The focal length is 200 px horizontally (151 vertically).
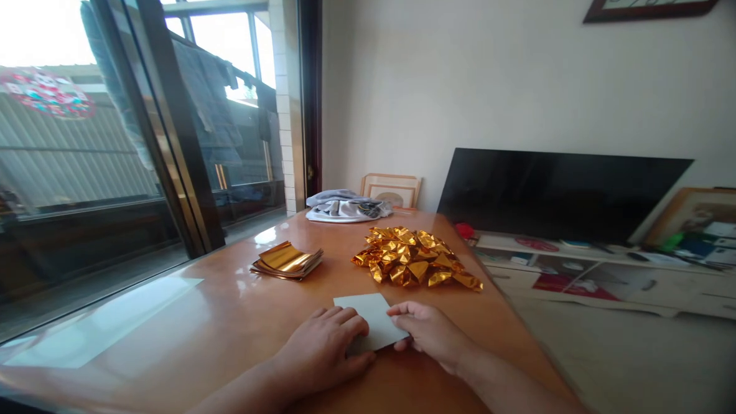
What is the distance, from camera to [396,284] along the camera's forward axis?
0.467 metres

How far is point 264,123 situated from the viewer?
2306 millimetres

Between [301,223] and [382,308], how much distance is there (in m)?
1.495

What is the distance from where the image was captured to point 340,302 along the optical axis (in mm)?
392

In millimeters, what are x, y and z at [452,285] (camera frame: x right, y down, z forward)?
(212, 262, 480)

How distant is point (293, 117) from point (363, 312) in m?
1.514

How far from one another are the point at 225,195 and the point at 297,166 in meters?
0.548

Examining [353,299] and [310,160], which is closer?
[353,299]

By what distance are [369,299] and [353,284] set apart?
0.085m

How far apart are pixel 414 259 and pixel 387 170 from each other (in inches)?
61.25

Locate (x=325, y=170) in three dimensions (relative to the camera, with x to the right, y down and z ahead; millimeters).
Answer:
(-332, -374, 1587)

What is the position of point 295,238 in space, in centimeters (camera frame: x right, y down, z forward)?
(-68.5, 39.3, 182.9)

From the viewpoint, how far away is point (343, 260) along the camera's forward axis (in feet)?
1.830

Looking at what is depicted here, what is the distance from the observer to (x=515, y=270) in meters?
1.389

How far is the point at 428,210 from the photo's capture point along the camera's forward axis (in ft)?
6.276

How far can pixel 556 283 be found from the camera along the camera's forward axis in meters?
1.390

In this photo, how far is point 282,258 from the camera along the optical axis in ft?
1.715

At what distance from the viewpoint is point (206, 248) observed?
804mm

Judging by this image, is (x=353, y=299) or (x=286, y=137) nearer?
(x=353, y=299)

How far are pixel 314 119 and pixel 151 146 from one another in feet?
3.071
